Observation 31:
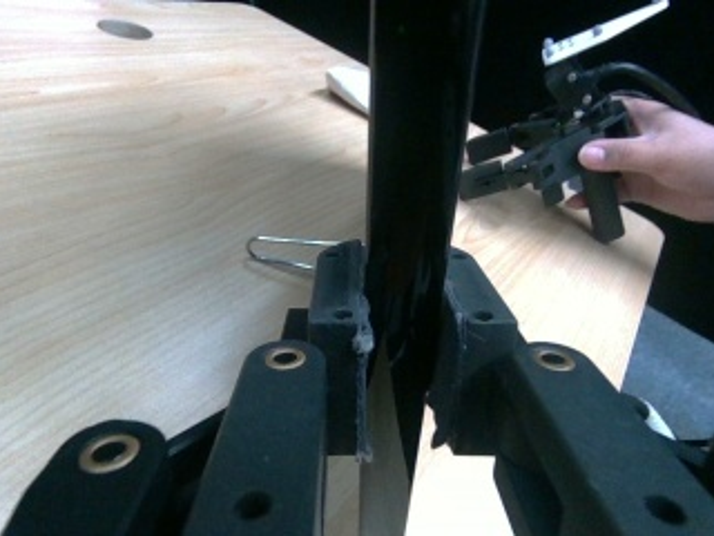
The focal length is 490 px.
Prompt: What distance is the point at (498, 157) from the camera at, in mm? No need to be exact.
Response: roughly 487 mm

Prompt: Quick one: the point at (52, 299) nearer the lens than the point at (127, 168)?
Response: yes

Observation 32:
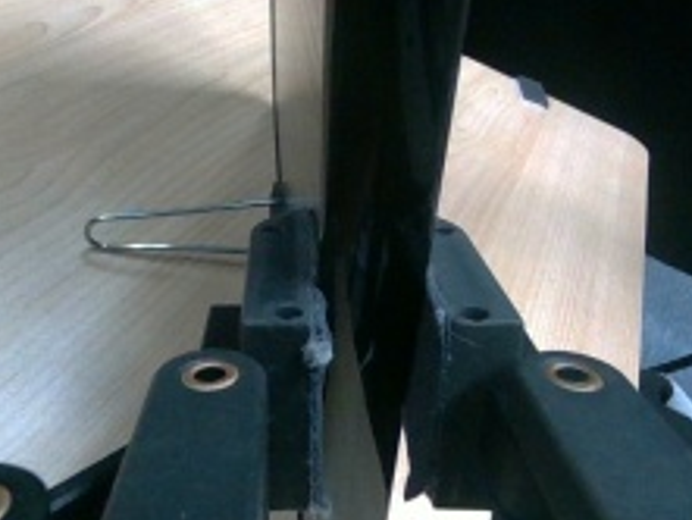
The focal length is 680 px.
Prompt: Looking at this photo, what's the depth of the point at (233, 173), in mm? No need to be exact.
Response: roughly 315 mm

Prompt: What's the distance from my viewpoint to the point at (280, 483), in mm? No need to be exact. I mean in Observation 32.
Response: roughly 83 mm

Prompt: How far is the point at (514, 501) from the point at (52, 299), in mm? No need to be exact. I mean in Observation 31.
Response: roughly 205 mm

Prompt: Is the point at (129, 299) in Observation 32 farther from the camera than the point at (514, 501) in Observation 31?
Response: yes

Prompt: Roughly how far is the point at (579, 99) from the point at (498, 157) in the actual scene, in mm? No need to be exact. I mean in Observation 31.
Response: roughly 136 mm

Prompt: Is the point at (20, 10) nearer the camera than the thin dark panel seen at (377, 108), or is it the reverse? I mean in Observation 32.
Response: the thin dark panel seen at (377, 108)

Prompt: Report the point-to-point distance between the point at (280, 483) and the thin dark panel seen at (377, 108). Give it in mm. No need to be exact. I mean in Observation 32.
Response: roughly 46 mm

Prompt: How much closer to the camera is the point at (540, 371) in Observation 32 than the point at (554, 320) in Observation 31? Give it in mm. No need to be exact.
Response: 235 mm

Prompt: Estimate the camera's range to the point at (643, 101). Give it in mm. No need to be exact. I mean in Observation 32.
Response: roughly 1172 mm

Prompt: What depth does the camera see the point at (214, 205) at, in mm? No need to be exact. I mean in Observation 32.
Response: roughly 291 mm

